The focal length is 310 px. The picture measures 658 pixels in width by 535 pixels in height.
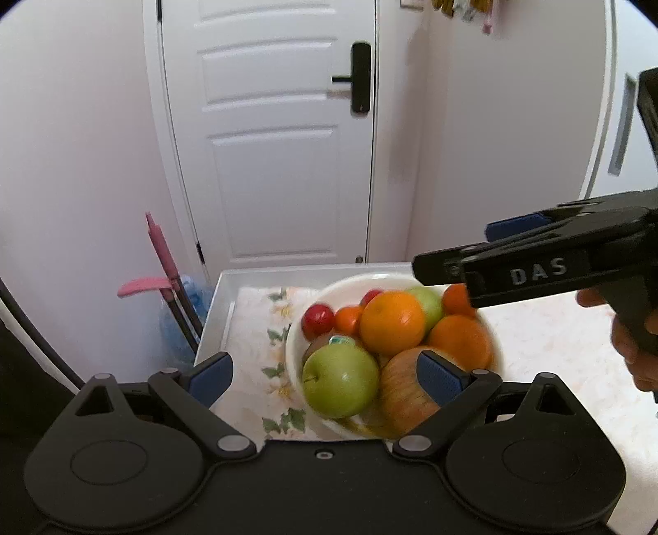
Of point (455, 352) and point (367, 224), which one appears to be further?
point (367, 224)

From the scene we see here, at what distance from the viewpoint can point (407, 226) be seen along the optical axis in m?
1.31

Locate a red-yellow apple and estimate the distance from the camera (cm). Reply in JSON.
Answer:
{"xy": [405, 391], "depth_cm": 18.9}

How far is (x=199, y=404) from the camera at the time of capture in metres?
0.08

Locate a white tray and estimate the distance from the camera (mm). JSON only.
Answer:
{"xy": [230, 284], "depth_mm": 338}

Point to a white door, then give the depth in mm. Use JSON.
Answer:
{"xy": [272, 136], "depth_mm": 1017}

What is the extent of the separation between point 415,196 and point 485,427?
49.14 inches

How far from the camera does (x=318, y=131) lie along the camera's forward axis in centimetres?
101.7

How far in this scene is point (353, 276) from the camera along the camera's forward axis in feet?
1.09

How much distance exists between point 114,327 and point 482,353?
869mm

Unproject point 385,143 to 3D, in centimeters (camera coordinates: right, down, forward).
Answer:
(22.8, -53.1, 106.0)

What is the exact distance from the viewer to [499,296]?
110 mm

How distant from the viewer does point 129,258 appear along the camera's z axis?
817mm

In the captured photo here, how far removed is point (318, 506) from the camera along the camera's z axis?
0.143ft

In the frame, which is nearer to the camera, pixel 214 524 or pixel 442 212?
pixel 214 524

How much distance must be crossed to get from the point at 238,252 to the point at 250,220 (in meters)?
0.17

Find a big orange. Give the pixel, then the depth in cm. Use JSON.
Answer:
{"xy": [392, 323], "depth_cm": 23.7}

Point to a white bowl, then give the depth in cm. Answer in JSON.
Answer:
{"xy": [496, 342], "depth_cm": 25.7}

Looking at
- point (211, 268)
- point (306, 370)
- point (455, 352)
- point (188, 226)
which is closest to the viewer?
point (306, 370)

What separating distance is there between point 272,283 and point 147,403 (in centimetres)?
26.9

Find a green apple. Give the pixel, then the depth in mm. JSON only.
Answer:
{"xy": [340, 381], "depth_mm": 193}

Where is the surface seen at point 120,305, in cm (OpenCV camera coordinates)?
(-59.8, 6.2, 75.0)

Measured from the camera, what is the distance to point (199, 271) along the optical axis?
4.474ft
